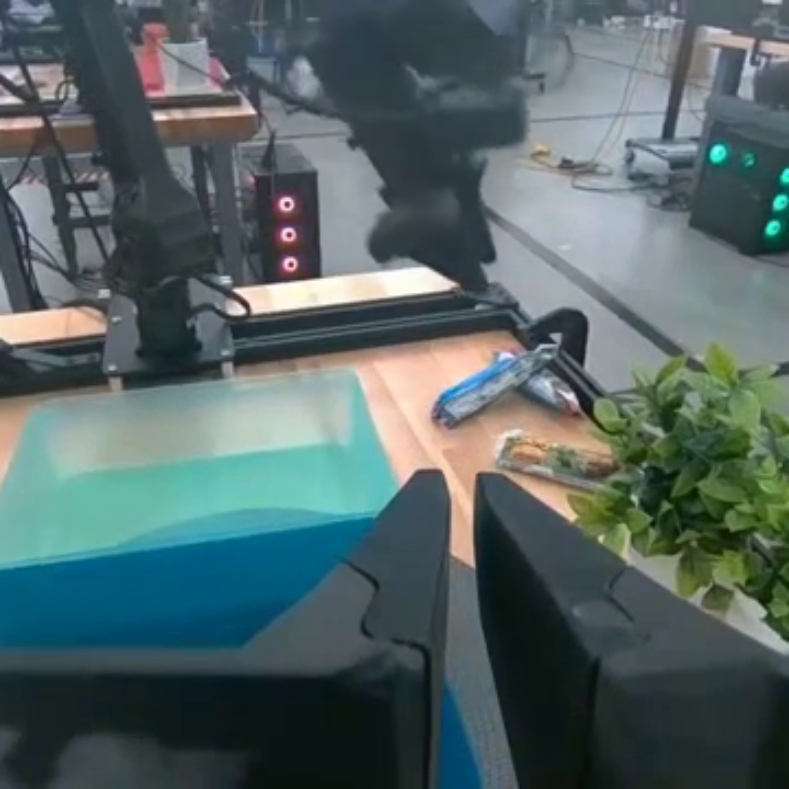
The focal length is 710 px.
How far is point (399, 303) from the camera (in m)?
0.81
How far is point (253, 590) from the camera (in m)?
0.44
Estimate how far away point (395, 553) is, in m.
0.07
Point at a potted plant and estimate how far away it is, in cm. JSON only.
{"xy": [737, 494], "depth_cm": 38.0}
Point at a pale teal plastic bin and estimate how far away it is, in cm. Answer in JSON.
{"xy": [222, 459], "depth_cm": 59.7}
